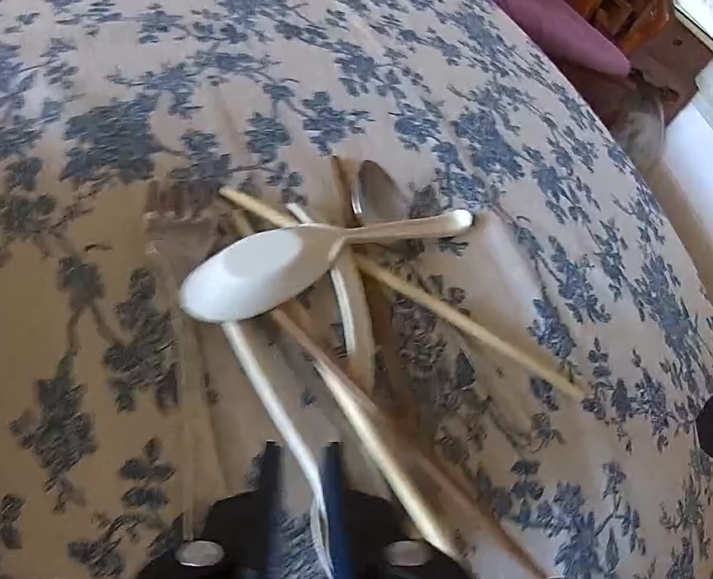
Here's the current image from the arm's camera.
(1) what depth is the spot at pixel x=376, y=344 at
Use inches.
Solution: 8.0 in.
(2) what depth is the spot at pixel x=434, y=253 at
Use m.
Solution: 0.244 m.
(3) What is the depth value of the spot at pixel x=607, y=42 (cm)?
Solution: 99.4 cm.
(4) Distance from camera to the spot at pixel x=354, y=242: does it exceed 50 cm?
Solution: No.
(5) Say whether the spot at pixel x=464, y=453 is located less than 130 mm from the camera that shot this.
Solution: No.
